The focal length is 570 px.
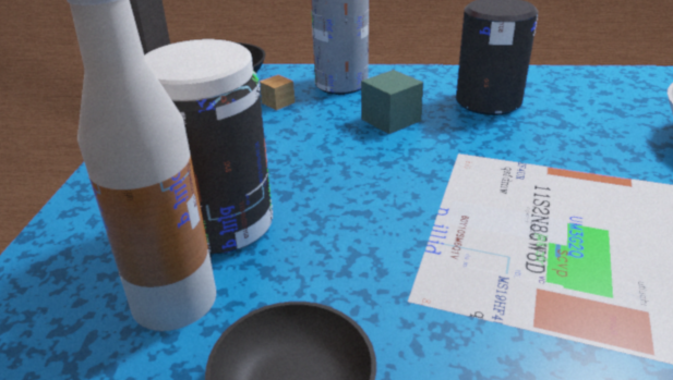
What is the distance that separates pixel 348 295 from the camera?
15.86 inches

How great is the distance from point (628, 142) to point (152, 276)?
47.1 cm

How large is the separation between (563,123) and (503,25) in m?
0.13

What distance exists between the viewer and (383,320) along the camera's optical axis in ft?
1.26

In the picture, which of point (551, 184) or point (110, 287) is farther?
point (551, 184)

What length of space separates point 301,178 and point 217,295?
0.16 m

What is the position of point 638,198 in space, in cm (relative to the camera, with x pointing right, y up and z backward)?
(25.6, -0.7, -49.1)

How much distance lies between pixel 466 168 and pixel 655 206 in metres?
0.16

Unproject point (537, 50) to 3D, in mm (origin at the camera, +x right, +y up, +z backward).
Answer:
(909, 634, -2589)

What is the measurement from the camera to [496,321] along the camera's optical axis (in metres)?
0.38

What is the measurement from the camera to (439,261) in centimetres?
43.0

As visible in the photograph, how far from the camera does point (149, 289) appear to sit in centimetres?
35.7

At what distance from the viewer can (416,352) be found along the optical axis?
36.1 centimetres

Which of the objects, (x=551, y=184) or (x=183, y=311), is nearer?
(x=183, y=311)

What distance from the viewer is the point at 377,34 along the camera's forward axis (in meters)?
2.84

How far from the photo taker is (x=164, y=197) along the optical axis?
325mm
